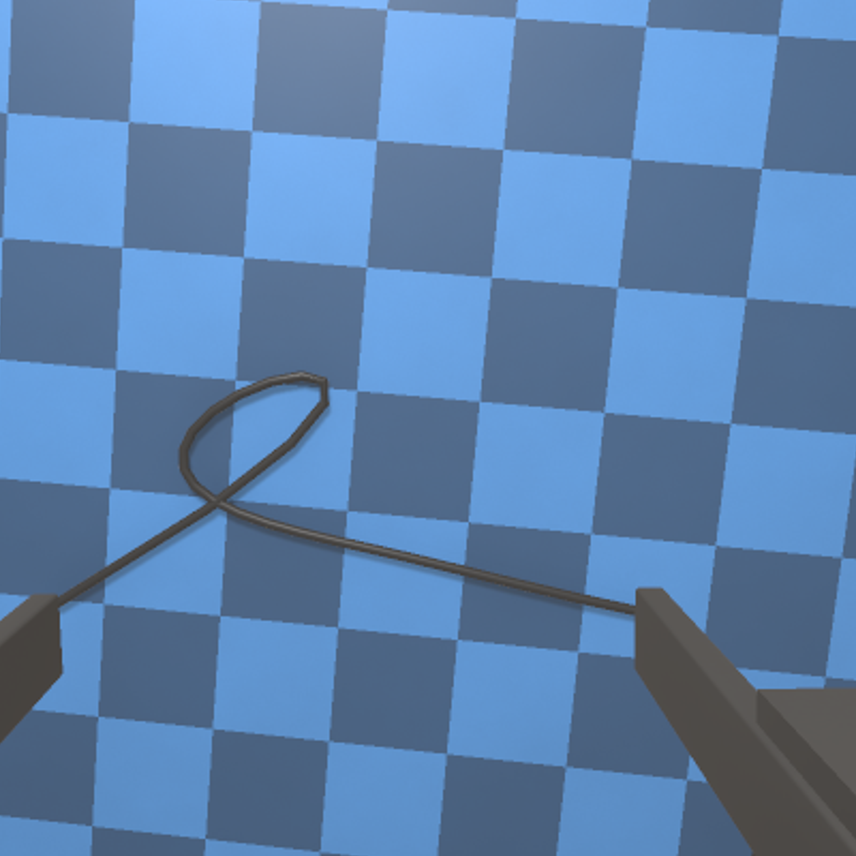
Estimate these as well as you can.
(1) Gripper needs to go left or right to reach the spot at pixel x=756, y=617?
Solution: right
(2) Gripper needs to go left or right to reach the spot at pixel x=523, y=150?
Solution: right
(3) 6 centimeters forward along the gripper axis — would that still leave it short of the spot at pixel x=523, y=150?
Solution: yes
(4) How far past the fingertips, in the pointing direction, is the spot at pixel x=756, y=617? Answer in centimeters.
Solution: 9
